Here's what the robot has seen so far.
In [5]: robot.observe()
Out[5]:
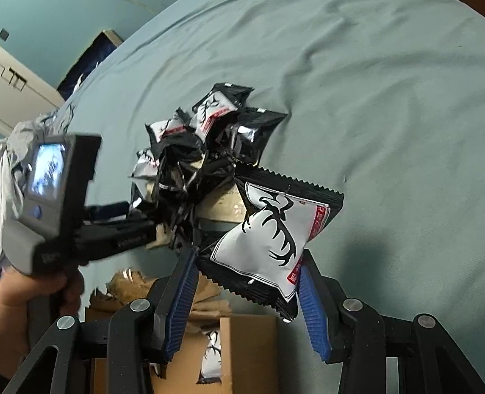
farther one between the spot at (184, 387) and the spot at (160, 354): the spot at (184, 387)
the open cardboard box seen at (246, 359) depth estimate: 14.7 centimeters
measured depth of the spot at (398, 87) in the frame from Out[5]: 21.1 centimeters
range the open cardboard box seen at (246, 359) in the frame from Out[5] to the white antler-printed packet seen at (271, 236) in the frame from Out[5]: 9.6 centimeters
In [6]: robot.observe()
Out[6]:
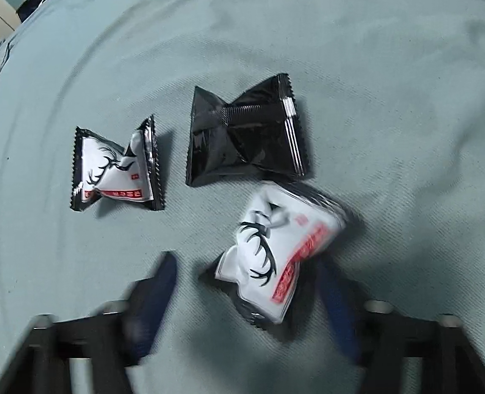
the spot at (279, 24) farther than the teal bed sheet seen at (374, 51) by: 2.4 centimeters
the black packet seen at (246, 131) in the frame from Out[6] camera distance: 11.1 centimeters
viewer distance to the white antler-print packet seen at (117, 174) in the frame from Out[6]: 12.4 centimeters
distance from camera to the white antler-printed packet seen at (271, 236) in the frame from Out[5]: 11.1 centimeters
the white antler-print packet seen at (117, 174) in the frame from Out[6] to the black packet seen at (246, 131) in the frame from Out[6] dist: 6.9 centimeters
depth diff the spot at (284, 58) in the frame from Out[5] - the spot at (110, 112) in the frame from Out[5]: -23.3 centimeters
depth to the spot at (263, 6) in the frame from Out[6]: 16.1 centimeters
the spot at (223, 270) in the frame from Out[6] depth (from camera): 11.0 centimeters
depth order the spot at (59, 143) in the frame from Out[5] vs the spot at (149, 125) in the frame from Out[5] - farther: the spot at (149, 125) in the frame from Out[5]
